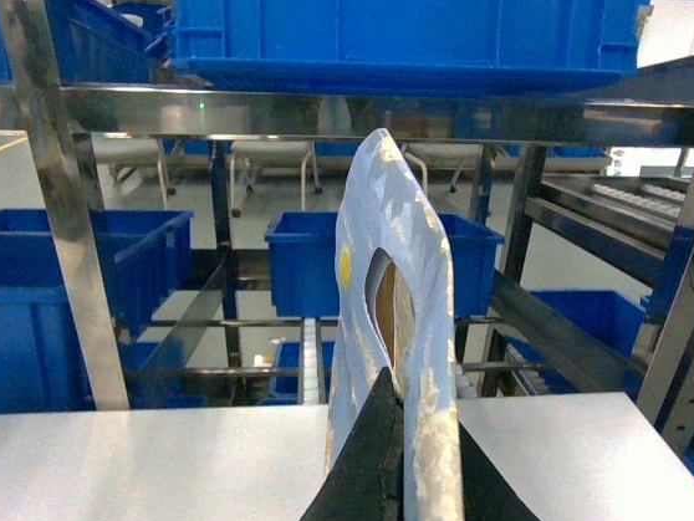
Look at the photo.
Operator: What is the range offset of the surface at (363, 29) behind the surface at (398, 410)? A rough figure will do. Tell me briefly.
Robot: Roughly 34 centimeters farther from the camera.
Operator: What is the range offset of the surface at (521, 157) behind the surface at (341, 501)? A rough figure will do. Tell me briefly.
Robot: Roughly 112 centimeters farther from the camera.
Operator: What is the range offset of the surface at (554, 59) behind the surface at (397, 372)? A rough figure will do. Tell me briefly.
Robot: Roughly 34 centimeters farther from the camera.
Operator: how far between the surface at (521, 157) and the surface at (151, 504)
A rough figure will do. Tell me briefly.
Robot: Straight line: 105 centimeters.
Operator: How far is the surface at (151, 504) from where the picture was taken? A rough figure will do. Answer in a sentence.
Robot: I'd estimate 46 centimeters.
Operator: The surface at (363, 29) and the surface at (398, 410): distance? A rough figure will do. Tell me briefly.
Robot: Looks like 40 centimeters.
